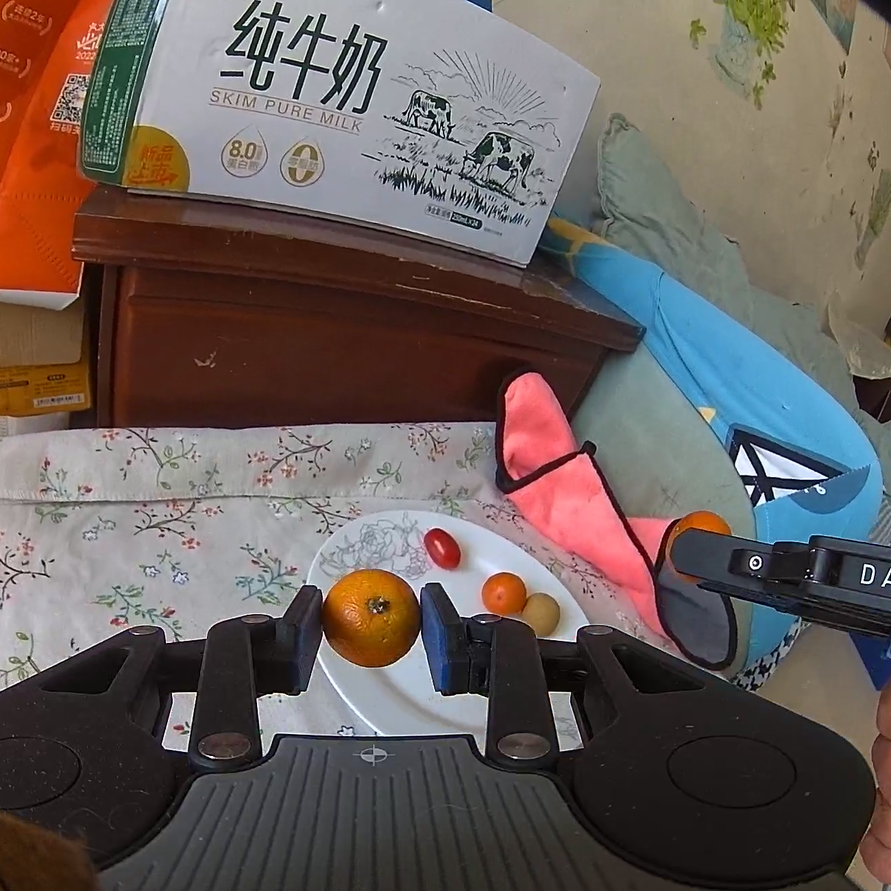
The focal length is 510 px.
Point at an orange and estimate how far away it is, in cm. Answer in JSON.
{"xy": [373, 611], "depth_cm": 13.7}
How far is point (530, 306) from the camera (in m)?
0.372
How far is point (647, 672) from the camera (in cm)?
7.9
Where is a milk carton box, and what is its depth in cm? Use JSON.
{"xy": [426, 118], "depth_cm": 30.6}
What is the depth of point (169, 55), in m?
0.216
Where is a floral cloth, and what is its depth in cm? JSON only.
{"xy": [38, 545], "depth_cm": 25.4}
